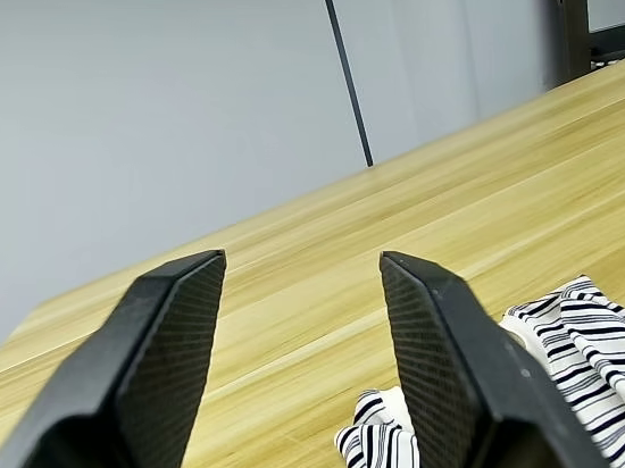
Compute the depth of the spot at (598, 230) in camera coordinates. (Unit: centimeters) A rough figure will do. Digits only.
38
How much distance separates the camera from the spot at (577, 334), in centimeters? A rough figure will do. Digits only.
25
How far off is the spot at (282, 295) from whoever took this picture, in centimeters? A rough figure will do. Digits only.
47
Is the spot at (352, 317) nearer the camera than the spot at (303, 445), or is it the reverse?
spot at (303, 445)
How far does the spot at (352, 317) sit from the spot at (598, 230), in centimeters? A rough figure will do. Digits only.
28
